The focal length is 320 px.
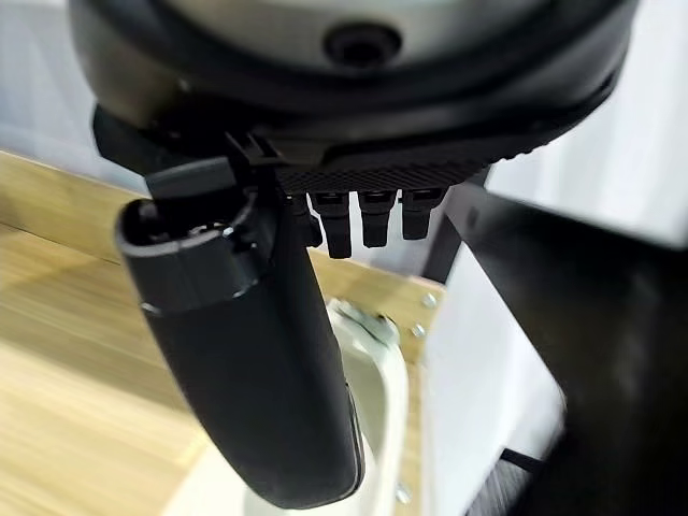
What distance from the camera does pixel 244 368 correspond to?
62mm

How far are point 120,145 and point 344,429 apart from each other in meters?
0.08

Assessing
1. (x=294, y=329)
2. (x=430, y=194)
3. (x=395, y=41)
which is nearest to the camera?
(x=395, y=41)

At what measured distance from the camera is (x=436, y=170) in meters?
0.07

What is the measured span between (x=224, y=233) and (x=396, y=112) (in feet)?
0.11

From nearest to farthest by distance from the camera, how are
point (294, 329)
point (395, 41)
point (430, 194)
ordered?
point (395, 41), point (294, 329), point (430, 194)

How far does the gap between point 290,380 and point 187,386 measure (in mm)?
20

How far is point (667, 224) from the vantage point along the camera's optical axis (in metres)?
0.29

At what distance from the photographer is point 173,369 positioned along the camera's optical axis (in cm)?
6.2

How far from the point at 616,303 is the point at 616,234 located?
0.54 inches

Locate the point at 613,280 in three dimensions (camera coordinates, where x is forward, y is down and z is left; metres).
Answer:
(0.061, 0.002, -0.051)

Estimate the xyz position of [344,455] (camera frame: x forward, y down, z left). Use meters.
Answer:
(0.082, 0.047, 0.000)

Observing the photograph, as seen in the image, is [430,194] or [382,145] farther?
[430,194]

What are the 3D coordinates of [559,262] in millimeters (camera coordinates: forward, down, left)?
(73, -1, -49)

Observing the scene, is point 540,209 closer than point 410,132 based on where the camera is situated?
No

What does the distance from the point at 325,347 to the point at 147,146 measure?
0.168 feet

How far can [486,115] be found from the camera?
0.159ft

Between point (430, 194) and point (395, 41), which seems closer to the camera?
point (395, 41)

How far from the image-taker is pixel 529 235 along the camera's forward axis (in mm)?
85

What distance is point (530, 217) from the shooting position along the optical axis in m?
0.09

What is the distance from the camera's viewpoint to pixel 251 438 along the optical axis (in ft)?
0.23

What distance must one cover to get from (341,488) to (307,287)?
0.193 feet

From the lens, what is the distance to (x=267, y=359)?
0.06m
